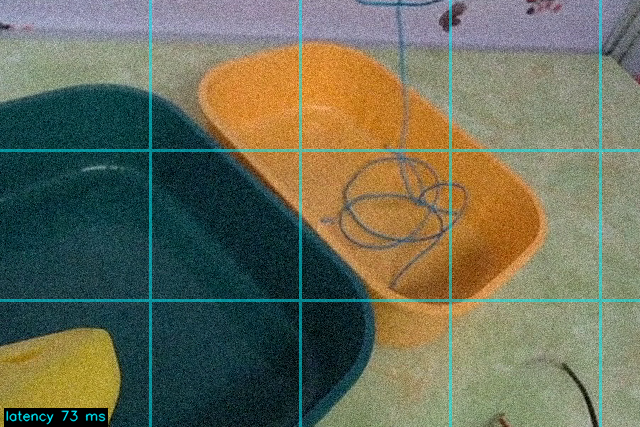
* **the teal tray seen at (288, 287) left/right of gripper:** Left.
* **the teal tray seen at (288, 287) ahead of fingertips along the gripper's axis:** 0.179 metres.
